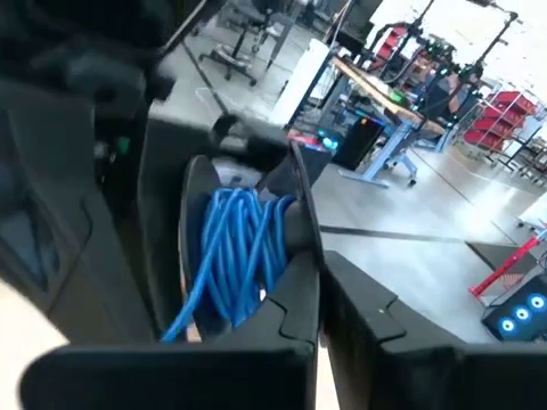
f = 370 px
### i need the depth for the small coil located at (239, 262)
around 108mm

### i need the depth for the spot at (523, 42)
around 4501mm

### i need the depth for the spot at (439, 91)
around 3136mm

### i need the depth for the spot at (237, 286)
around 105mm

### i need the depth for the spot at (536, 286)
around 2115mm

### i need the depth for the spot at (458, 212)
around 3877mm

